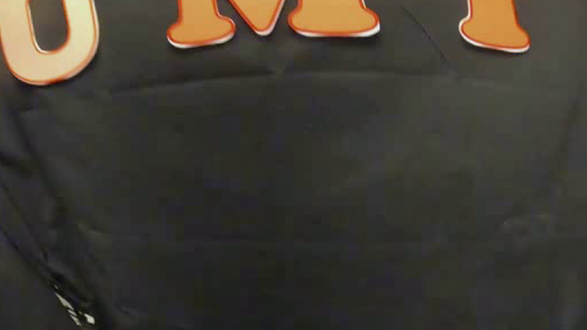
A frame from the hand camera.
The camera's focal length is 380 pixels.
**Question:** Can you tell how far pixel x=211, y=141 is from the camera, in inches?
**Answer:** 26.8 inches

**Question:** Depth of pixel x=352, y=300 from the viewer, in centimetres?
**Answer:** 76.0 centimetres

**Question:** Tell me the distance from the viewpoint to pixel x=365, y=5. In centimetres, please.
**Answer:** 59.3 centimetres

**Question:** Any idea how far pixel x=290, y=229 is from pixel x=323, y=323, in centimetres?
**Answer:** 29.3 centimetres

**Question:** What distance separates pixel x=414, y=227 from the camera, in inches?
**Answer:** 27.5 inches

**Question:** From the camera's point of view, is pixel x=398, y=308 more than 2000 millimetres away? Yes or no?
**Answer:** no

